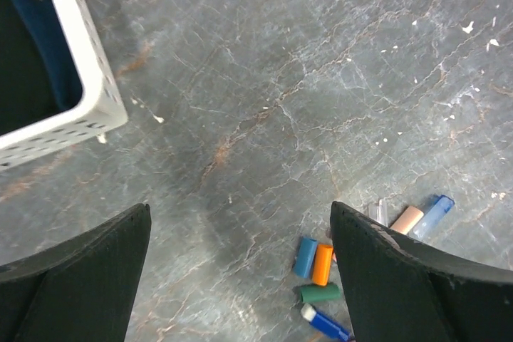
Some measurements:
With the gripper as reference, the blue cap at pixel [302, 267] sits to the right.
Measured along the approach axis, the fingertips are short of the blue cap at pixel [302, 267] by 1.5 cm.
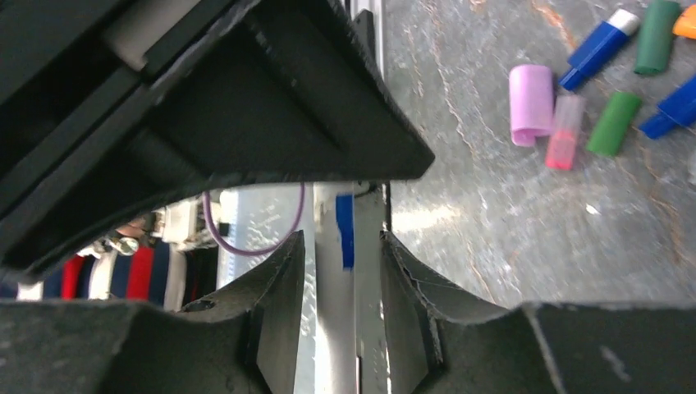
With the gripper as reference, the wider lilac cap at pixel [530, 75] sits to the right.
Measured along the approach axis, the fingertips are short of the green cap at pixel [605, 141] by 5.1 cm.
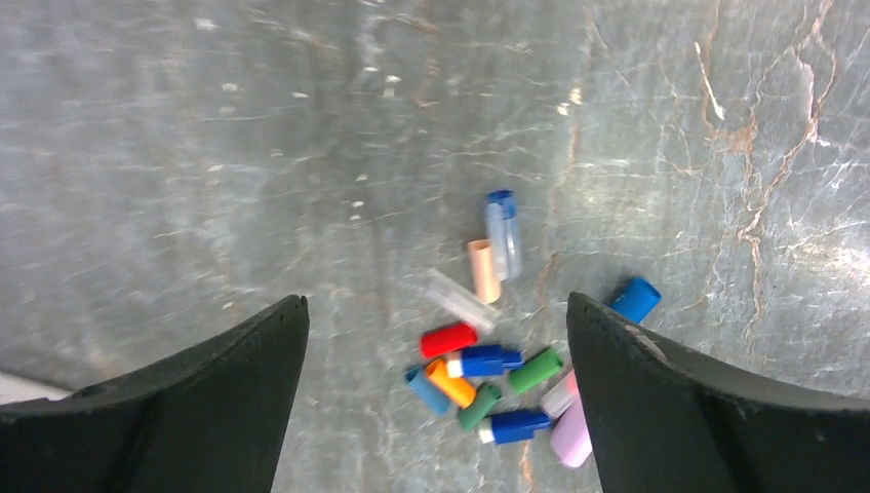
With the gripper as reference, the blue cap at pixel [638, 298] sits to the right.
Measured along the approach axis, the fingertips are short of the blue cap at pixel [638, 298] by 3.6 cm.
